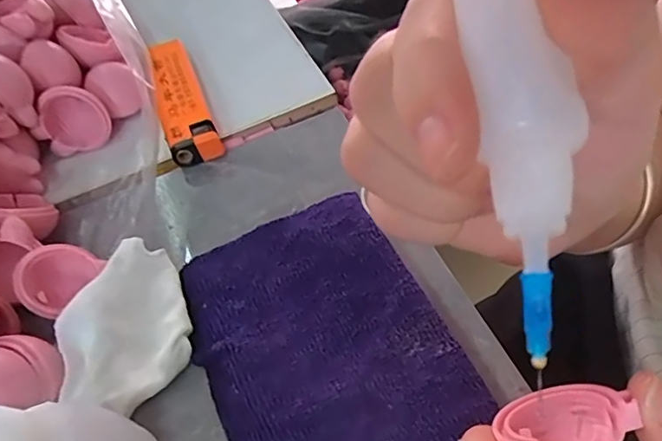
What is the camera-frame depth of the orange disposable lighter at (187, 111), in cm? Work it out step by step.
Opposite edges: (157, 44), (202, 162)
True size parallel to the image plane: about 6.3 cm
Apparent size = sqrt((202 - 157)^2 + (162 - 44)^2) = 126 px
Focal length: about 520 px
Distance from the camera = focal length * true size / apparent size = 520 * 6.3 / 126 = 26.0 cm
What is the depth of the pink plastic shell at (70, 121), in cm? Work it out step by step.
Opposite edges: (39, 121), (112, 121)
True size parallel to the image plane: about 3.4 cm
Apparent size = 112 - 39 = 73 px
Distance from the camera = focal length * true size / apparent size = 520 * 3.4 / 73 = 24.2 cm
